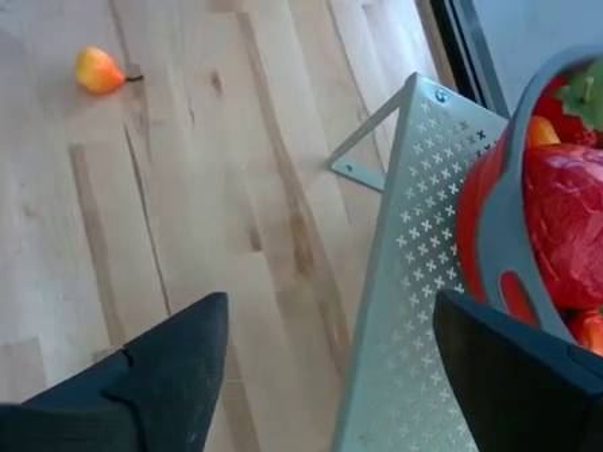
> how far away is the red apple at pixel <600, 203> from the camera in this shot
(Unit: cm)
In this image, the depth of the red apple at pixel <600, 203> is roughly 18.2 cm.
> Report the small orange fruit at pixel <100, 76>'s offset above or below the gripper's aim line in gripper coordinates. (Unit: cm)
The up/down offset of the small orange fruit at pixel <100, 76> from the tool axis, in the gripper's frame, is 5.6 cm up.
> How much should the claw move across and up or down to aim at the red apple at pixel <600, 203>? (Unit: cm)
Centering the claw on the red apple at pixel <600, 203> means moving it 11.4 cm right and 0.6 cm up.
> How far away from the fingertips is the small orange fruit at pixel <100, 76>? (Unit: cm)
The gap between the jaw tips and the small orange fruit at pixel <100, 76> is about 30.7 cm.
